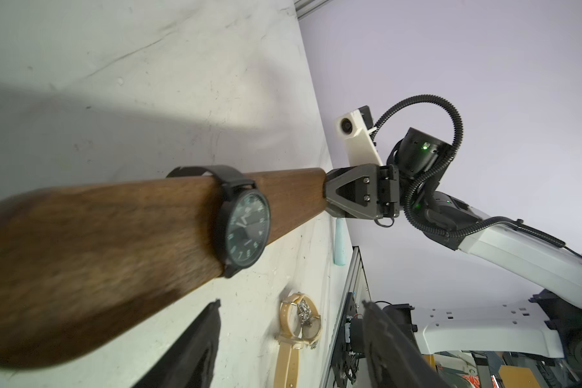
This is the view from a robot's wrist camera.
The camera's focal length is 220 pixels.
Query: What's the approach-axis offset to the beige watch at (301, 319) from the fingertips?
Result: 152 millimeters
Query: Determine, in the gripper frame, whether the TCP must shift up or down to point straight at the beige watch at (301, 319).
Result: down
